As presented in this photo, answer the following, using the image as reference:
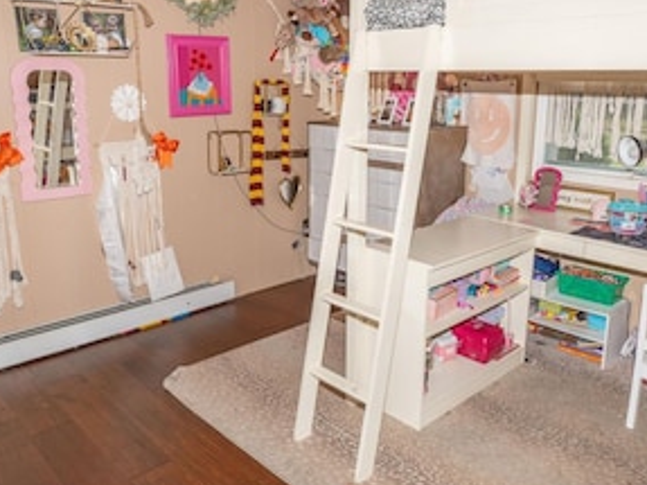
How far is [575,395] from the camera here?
301cm

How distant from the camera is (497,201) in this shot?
383cm

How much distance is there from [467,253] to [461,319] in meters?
0.35

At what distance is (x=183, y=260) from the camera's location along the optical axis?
4.01m

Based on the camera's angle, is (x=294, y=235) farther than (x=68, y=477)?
Yes

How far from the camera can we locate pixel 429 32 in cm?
218

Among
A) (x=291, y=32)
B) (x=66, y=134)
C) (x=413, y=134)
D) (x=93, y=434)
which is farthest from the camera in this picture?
(x=291, y=32)

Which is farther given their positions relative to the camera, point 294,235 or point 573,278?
point 294,235

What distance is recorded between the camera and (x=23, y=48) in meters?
3.03

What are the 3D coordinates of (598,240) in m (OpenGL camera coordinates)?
(1.42, 0.02, -2.94)

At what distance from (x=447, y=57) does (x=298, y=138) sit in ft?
7.87

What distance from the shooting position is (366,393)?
7.88ft

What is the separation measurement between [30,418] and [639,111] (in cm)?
361

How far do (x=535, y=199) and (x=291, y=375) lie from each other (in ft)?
6.03

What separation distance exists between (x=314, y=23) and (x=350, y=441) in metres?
2.92

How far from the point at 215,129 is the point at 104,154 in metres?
0.81

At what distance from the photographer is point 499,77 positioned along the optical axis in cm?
371

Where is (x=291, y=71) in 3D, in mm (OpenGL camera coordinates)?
(-237, 1315, -4267)

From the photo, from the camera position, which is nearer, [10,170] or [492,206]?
[10,170]

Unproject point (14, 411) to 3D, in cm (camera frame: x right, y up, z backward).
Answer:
(-151, -82, -288)

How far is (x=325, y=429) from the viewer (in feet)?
8.99

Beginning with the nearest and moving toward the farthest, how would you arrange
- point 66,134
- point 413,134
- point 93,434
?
point 413,134 < point 93,434 < point 66,134

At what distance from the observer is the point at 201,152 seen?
3.93 meters
